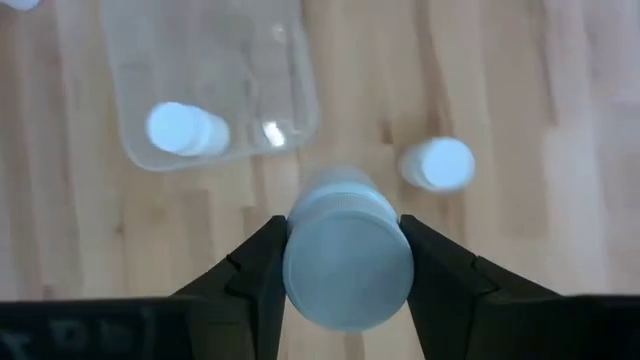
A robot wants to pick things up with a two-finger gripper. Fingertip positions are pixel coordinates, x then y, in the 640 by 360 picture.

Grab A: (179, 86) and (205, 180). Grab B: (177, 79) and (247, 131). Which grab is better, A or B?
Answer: A

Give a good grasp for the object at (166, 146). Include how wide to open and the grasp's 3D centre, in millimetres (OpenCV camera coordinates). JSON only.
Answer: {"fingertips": [[180, 166], [201, 97]], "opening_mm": 58, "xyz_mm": [-101, -38, 260]}

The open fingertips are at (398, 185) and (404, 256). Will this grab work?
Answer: No

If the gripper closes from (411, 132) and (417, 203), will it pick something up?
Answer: Yes

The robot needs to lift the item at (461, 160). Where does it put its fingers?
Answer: [[428, 130], [437, 202]]

